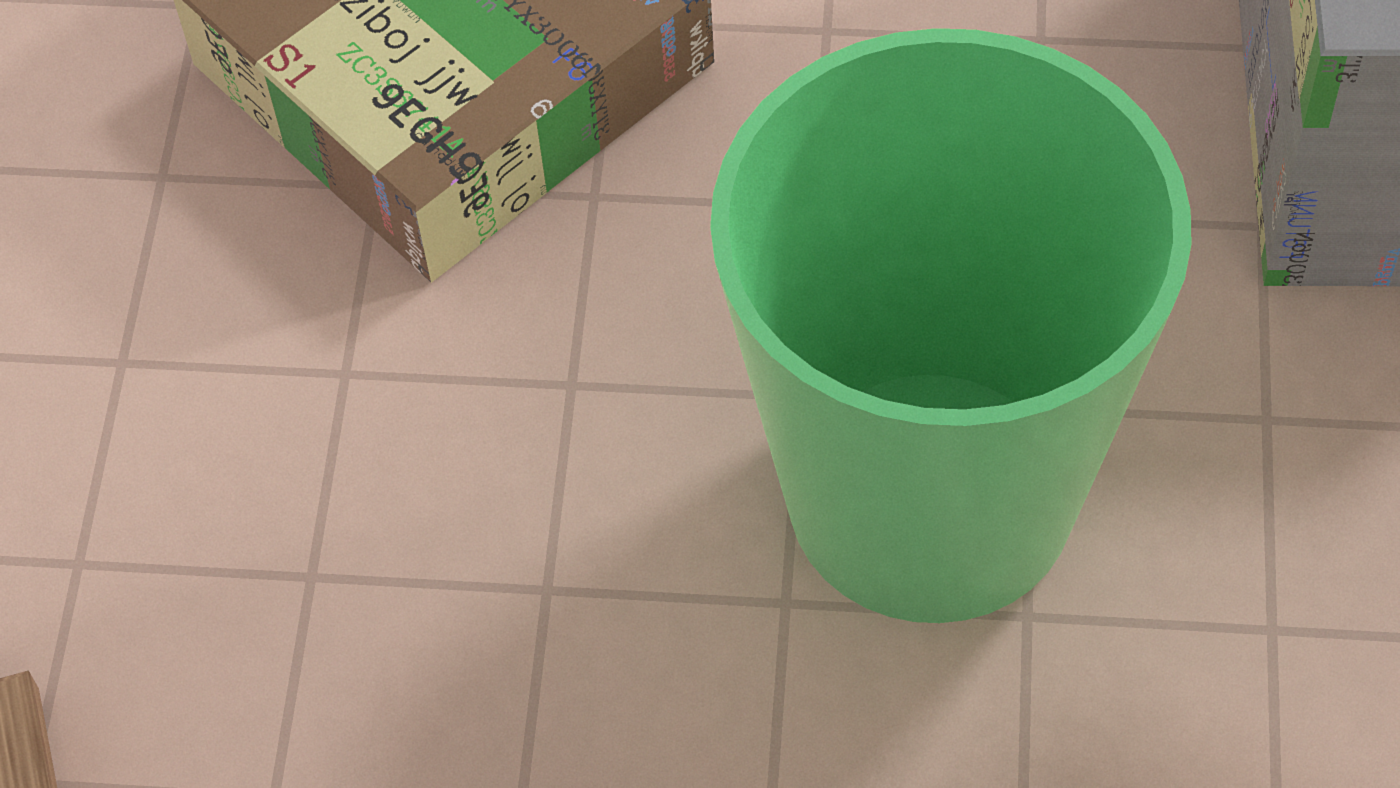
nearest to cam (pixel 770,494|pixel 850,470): pixel 850,470
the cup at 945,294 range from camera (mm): 537
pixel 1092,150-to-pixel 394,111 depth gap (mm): 78
